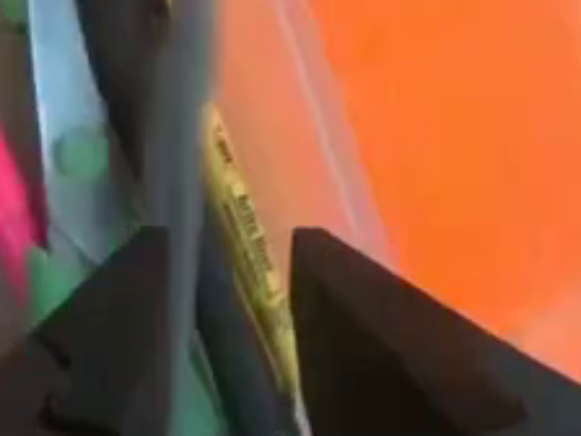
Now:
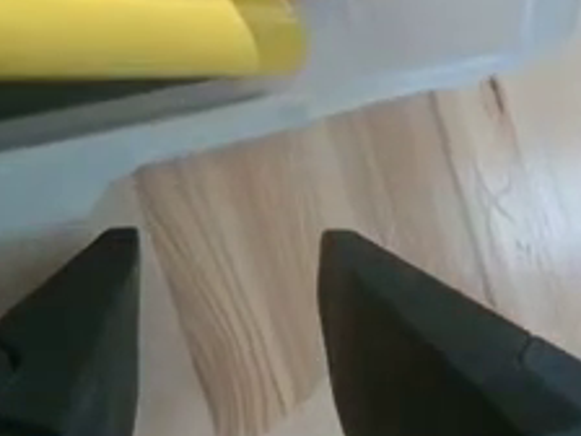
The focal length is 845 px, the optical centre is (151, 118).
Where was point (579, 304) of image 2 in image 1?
out of view
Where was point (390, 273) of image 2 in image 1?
on the gripper
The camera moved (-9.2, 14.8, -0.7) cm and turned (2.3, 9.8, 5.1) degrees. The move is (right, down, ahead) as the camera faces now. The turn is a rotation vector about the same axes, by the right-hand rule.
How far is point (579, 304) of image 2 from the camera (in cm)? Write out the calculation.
In image 1: out of view, so can't triangulate
Estimated depth ≈ 18.3 cm
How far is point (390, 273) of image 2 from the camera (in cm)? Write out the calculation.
In image 1: it moves with the camera, so can't triangulate
Estimated depth ≈ 9.1 cm
